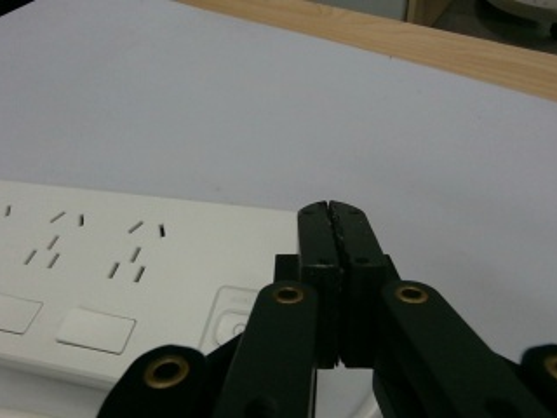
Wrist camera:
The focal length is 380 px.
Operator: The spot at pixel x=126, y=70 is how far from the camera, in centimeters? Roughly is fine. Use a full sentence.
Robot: The spot at pixel x=126, y=70 lies at roughly 32 cm from the camera.
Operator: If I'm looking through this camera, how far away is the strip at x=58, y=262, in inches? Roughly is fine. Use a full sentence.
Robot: Seen from the camera, the strip at x=58, y=262 lies at a depth of 7 in.
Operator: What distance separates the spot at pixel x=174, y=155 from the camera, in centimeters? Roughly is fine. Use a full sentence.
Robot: The distance between the lens and the spot at pixel x=174, y=155 is 25 cm.
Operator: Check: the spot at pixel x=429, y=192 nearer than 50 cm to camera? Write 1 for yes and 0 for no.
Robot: 1
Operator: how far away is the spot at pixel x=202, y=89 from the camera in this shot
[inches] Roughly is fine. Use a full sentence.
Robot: The spot at pixel x=202, y=89 sits 11 in from the camera.
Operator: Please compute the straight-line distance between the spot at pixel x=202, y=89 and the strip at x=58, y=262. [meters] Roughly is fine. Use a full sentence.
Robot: The Euclidean distance from the spot at pixel x=202, y=89 to the strip at x=58, y=262 measures 0.17 m.
